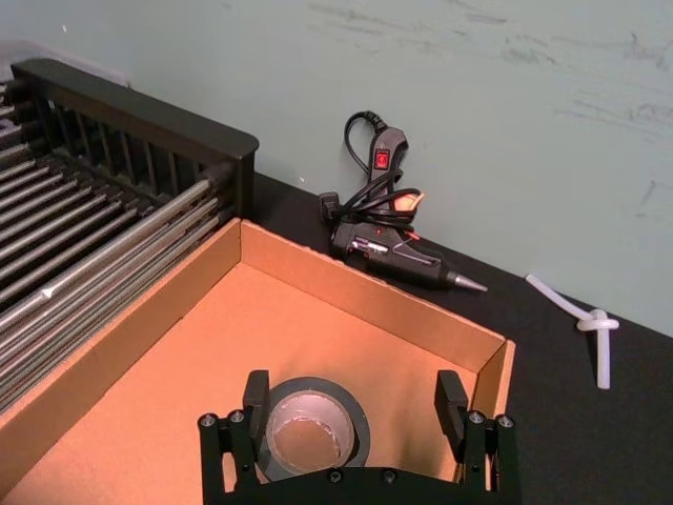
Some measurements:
### Give the depth of the silver tape near (313, 429) relative to the camera. Tell me briefly.
Depth: 22.8 cm.

### Compute the norm of the vector from pixel (460, 265) to pixel (24, 291). Tell me briefly.
Close to 31.6 cm.

### What's the range from the camera to pixel (38, 195)? Answer in a sentence.
It's about 32.9 cm away.

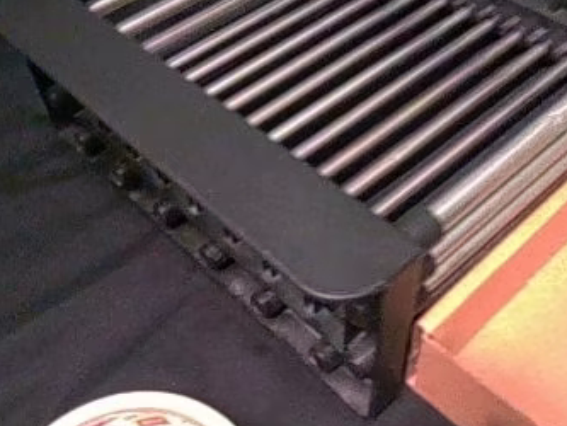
### Give the depth of pixel (183, 310) relative to the camera. Tell me briefly.
Depth: 26.7 cm.

### Compute the norm of the vector from pixel (97, 254) to pixel (14, 328). Tell me briefly.
Close to 4.6 cm.

### What's the range from the camera to pixel (97, 254)? Answer in a sentence.
It's about 29.0 cm away.

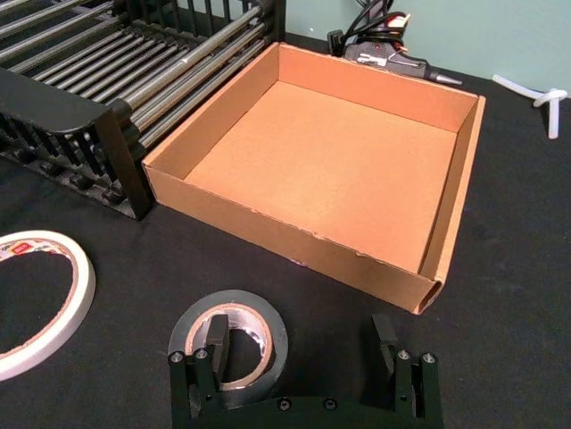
### Give the depth of the brown box near (294, 241) relative to the camera. Tell me briefly.
Depth: 21.6 cm.

### Compute the norm of the vector from the brown box near (294, 241) to pixel (398, 264). Tell me briefly.
Close to 7.3 cm.

### What's the range from the camera to pixel (223, 162)? Answer in a sentence.
It's about 29.0 cm away.

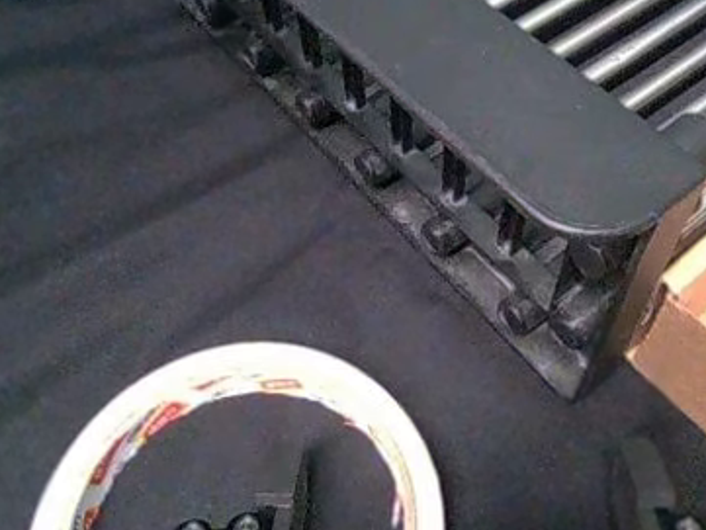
### Give the depth of the black box near (390, 83) relative to the camera. Tell me briefly.
Depth: 14.3 cm.

### Compute the norm of the vector from the black box near (390, 83) to the white tape near (100, 476). Tell me briefly.
Close to 12.0 cm.

### What's the range from the camera to pixel (4, 212)? Answer in a sentence.
It's about 24.9 cm away.

